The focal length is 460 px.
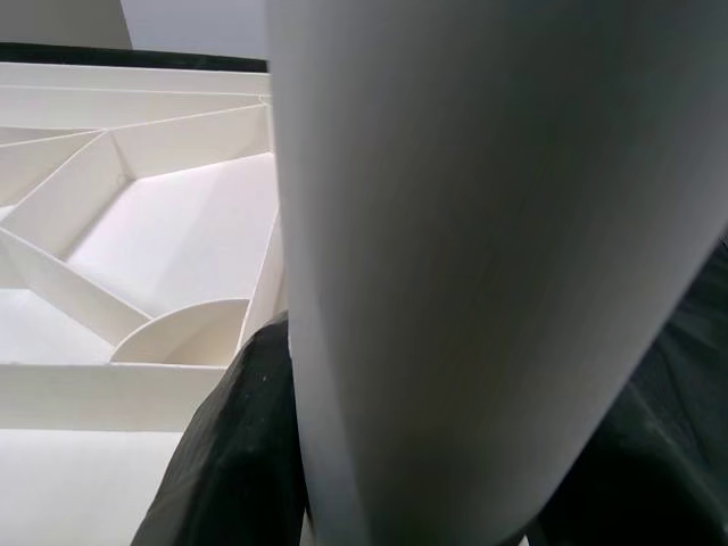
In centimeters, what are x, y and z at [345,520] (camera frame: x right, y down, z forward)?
(-0.3, 3.4, 6.1)

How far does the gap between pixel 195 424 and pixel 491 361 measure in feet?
0.129

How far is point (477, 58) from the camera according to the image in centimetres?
4.1

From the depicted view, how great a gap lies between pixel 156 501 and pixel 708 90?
0.075 m

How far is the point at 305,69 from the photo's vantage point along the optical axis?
0.050 metres

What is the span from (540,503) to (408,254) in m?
0.038

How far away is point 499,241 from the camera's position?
4.8 centimetres

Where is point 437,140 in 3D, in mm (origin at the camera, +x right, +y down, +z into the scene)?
(7, -12, 45)

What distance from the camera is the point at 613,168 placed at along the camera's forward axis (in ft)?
0.143

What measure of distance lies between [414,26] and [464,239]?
0.021m

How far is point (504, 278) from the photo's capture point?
0.049m

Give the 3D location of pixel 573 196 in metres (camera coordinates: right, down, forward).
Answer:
(0.020, -0.007, 0.045)

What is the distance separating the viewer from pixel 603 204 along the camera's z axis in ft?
0.148

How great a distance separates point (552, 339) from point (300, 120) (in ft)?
0.126

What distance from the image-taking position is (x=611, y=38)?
0.127 feet

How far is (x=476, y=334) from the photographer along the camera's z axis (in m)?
0.053

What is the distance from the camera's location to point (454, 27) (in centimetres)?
4.1

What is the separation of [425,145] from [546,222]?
14 millimetres
